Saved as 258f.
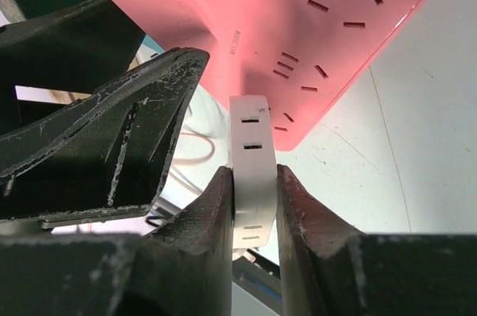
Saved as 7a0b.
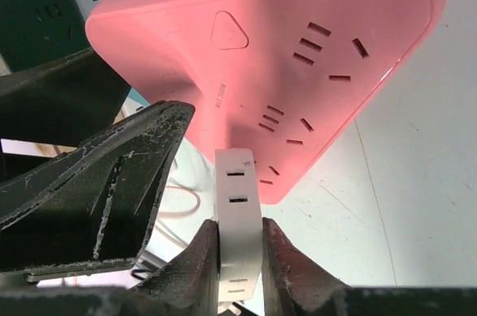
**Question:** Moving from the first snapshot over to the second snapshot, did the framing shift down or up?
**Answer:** Up

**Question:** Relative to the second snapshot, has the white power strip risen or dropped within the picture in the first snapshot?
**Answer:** Risen

